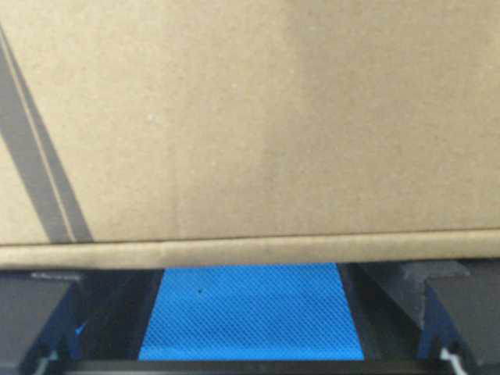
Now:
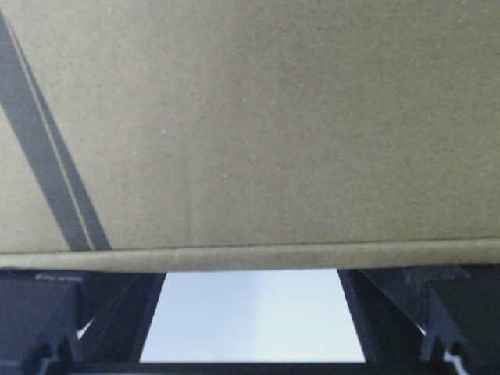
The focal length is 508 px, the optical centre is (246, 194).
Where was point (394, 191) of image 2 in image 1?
moved
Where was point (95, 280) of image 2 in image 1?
on the gripper
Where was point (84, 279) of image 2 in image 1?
on the gripper
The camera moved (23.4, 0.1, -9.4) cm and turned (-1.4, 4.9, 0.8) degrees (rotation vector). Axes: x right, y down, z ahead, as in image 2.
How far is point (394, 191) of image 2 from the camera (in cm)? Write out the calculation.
Match in image 1: it moved, so can't triangulate
Depth by eye ~ 8.9 cm
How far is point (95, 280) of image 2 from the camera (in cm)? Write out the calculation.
Match in image 1: it moves with the camera, so can't triangulate
Depth by eye ~ 9.4 cm
